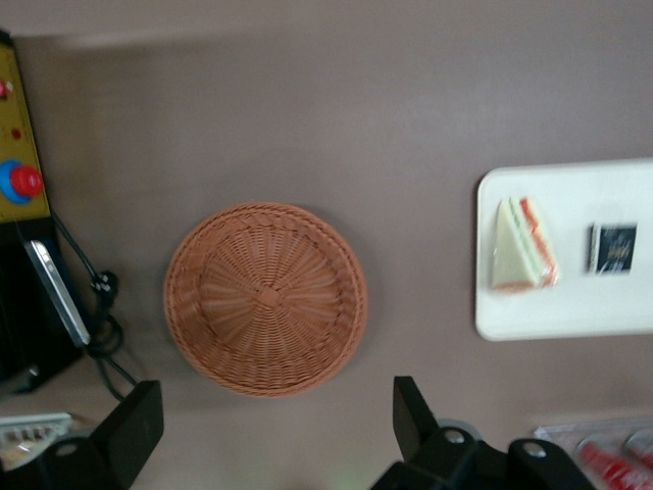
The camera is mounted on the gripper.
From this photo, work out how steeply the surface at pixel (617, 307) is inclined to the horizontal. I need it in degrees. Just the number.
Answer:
0
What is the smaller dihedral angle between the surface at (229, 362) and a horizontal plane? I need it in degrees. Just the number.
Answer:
54
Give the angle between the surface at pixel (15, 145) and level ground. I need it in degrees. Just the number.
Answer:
87
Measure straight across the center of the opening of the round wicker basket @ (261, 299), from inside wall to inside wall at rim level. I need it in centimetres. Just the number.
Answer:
27.5
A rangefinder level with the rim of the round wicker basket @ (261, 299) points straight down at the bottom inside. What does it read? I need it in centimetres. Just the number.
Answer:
4.5
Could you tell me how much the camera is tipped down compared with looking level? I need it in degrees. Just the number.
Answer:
80
